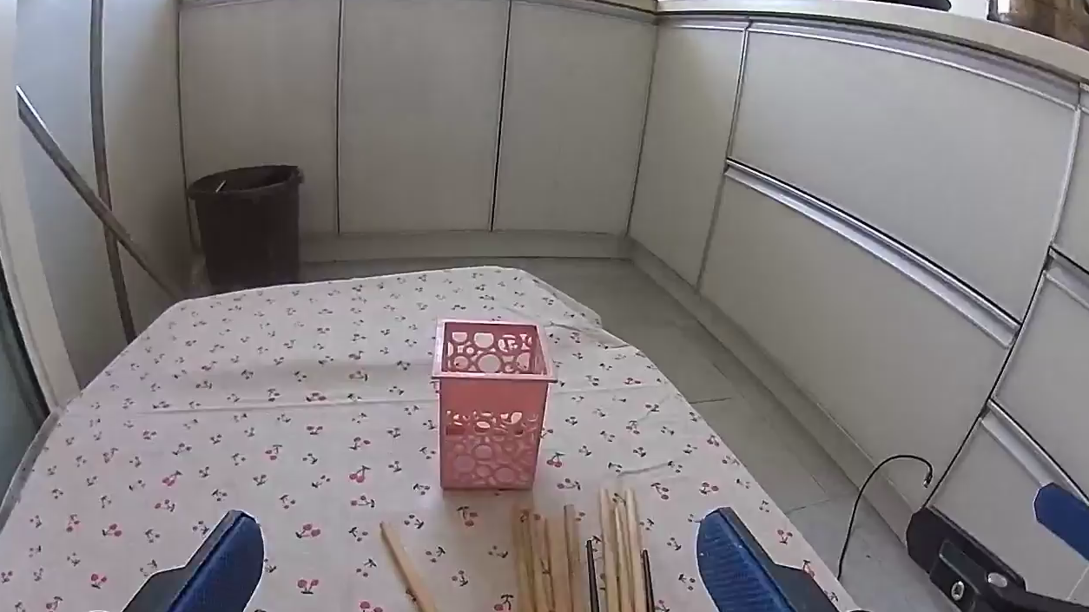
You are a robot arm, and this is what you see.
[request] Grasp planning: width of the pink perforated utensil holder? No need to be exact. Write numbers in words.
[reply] seven centimetres
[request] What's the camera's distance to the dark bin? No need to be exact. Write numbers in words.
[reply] ninety-six centimetres
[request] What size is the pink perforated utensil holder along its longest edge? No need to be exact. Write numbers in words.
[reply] twelve centimetres
